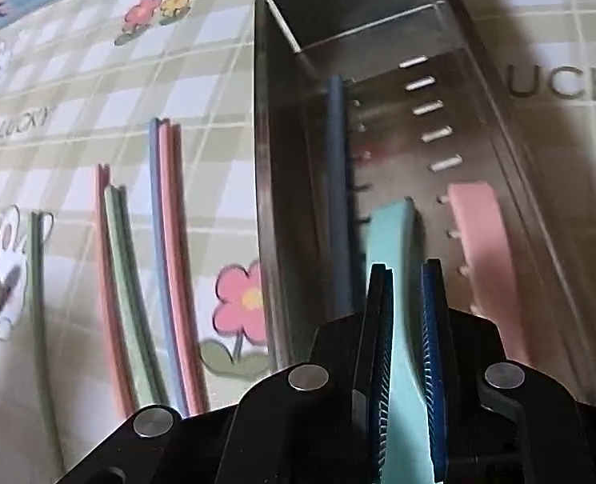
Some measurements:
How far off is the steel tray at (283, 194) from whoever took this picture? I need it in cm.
18.7cm
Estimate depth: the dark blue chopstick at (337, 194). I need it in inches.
8.2in
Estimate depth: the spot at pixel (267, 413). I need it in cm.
7.7cm
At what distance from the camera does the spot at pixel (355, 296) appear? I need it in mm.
181mm
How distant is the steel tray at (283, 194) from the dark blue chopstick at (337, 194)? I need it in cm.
3.1cm
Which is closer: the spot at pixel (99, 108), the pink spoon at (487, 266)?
the pink spoon at (487, 266)
